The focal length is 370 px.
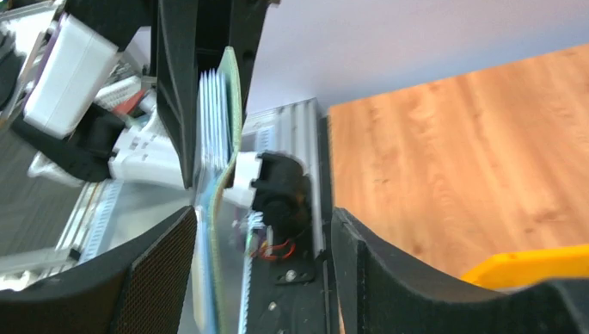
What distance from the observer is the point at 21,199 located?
2.44 metres

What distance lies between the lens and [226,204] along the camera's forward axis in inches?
27.16

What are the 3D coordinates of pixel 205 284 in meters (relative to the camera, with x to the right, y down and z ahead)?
(-0.038, 0.050, 0.157)

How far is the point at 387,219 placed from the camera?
567 mm

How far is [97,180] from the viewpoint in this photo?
1.548 ft

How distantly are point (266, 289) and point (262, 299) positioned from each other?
15mm

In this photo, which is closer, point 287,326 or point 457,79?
point 287,326

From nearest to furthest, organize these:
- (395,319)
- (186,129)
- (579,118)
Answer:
(395,319), (186,129), (579,118)

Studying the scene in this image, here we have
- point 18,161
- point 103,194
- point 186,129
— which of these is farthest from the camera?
point 18,161

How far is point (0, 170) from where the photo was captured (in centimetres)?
284.0

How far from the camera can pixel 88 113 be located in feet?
1.53

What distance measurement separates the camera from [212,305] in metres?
0.15

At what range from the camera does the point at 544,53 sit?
705 millimetres

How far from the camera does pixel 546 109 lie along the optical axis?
59.6 centimetres

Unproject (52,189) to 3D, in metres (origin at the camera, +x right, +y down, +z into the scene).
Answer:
(-1.613, 0.152, 2.382)

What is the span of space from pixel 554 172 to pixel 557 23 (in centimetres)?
30.7

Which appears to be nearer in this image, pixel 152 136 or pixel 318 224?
pixel 152 136

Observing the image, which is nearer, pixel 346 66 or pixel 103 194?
pixel 346 66

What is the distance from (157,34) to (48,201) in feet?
8.47

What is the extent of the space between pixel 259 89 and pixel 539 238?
0.56m

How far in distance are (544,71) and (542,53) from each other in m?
0.08

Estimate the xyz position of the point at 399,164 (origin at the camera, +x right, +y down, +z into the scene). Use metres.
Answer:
(0.173, -0.004, 0.622)

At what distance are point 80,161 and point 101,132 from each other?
1.82 inches
